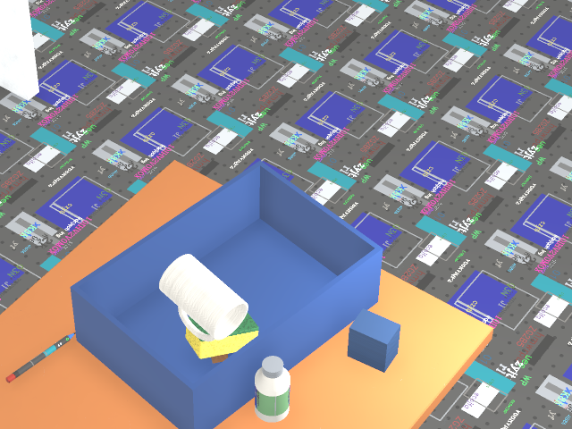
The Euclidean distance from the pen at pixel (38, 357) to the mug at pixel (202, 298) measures 0.29 m.
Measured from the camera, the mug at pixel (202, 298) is 2.19 m away.
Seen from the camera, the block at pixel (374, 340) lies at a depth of 2.29 m.
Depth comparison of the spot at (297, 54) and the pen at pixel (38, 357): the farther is the spot at (297, 54).
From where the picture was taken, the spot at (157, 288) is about 2.43 m away.
